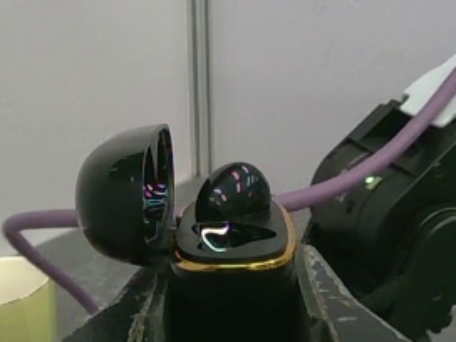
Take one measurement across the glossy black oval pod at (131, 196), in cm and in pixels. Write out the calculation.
Physical span ~ 1.8 cm
Edge pixels: (76, 196), (171, 196)
Span in pixels = 171 - 76 = 95 px
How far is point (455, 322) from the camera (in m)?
0.67
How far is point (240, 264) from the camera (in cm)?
11.7
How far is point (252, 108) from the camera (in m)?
1.04
